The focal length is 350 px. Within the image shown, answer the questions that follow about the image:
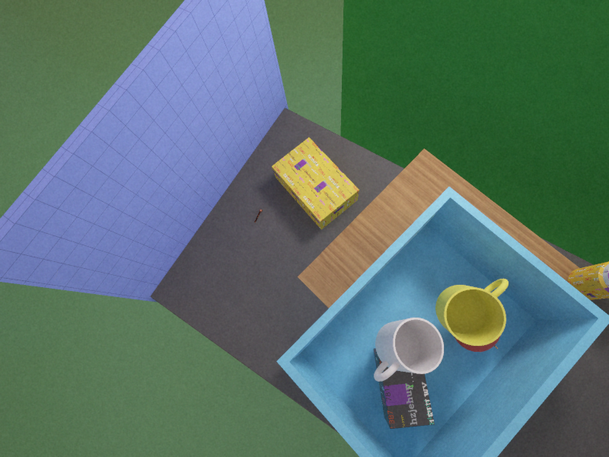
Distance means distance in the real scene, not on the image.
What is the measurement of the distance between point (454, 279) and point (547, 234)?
819 millimetres

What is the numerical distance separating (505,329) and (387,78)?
75.0 centimetres

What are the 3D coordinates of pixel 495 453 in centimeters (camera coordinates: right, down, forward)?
(26.2, 30.8, 47.5)

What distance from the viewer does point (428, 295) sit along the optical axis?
699mm

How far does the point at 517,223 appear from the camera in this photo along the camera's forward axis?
2.378ft

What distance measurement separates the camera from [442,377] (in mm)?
657

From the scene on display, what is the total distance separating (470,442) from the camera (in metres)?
0.525

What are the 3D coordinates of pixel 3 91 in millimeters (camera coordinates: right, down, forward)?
(-1749, -798, 2014)

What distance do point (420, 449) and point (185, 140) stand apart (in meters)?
0.688

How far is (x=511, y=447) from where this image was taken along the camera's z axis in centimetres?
62.0

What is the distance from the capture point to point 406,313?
2.275 feet

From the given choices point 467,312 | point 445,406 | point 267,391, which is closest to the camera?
point 467,312

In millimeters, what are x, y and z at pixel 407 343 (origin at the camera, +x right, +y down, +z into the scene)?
(178, 198, 599)

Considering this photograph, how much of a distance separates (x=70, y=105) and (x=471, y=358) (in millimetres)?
2276

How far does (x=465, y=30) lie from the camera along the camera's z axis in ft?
2.498

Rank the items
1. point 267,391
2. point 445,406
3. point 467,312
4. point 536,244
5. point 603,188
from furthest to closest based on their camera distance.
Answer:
point 267,391
point 603,188
point 536,244
point 445,406
point 467,312

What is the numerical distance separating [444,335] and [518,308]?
15.4 cm

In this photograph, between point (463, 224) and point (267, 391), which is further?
point (267, 391)

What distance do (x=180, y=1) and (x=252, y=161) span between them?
72.62 inches

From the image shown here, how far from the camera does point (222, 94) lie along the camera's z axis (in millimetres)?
612

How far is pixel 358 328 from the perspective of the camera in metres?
0.694

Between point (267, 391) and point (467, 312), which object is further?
point (267, 391)
